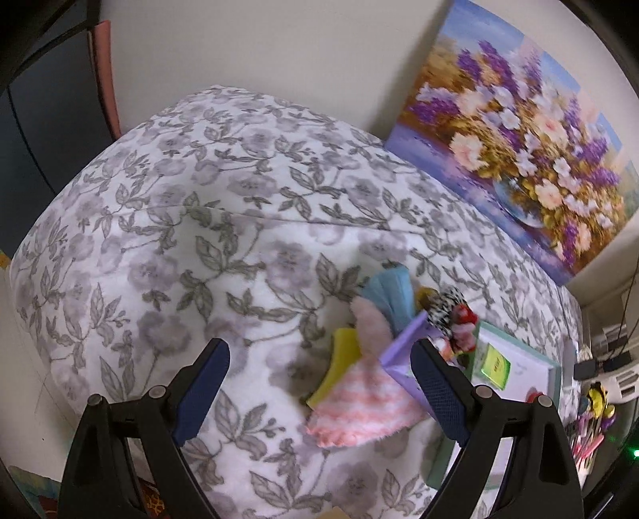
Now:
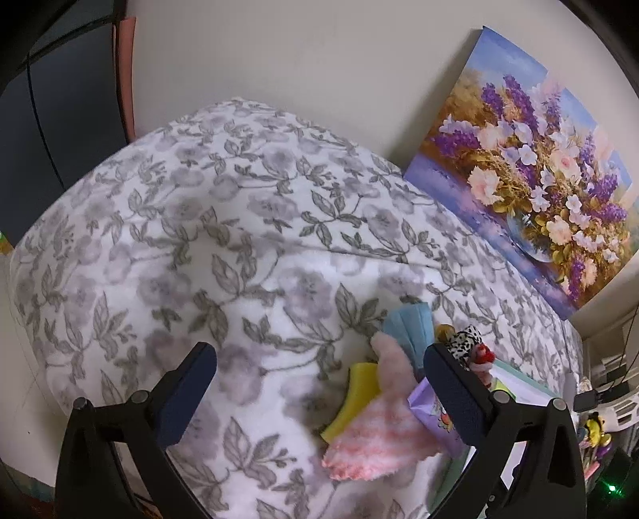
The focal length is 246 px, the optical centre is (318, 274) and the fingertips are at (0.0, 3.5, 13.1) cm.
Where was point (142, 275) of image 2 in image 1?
[132, 262]
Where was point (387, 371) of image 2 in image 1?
[365, 334]
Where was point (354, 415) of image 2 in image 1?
[336, 380]
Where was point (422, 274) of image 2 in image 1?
[405, 240]
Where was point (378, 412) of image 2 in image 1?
[357, 375]
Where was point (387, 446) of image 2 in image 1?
[369, 411]
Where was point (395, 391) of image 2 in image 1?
[373, 354]
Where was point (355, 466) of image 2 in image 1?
[338, 431]
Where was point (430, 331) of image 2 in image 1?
[409, 293]
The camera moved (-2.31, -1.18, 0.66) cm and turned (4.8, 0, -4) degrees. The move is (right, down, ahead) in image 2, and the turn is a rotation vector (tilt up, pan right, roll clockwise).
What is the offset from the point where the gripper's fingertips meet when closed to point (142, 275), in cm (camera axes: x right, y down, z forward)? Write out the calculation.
In image 1: (132, 262)
Lens distortion: too large to triangulate
Estimated depth ≈ 23.6 cm
Right of the camera ≈ -20.9 cm
Down from the camera ≈ 0.1 cm
Offset = (right, down, depth) - fingertips = (-20.9, 0.1, 23.6) - (0.0, 3.5, 13.1) = (-20.9, -3.4, 10.5) cm
Between the fingers? no
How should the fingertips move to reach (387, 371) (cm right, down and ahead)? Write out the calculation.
In image 1: (365, 334)
Lens distortion: too large to triangulate
Estimated depth ≈ 18.8 cm
Right of the camera ≈ 5.8 cm
Down from the camera ≈ 8.1 cm
Offset = (right, down, depth) - fingertips = (5.8, 8.1, 18.8) - (0.0, 3.5, 13.1) = (5.8, 4.6, 5.7) cm
Between the fingers? no
